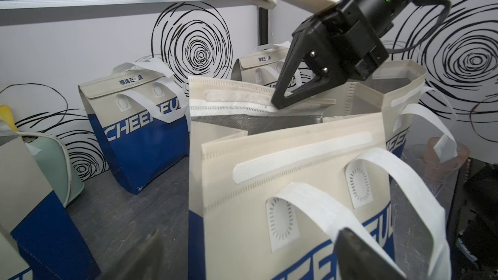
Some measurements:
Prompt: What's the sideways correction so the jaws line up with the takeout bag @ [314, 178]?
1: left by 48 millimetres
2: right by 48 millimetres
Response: 2

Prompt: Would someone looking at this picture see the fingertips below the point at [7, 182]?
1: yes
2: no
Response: 1

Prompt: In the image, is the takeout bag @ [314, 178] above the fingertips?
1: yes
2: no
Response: 1

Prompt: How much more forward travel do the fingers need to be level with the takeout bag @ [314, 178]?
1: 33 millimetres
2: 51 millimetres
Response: 2

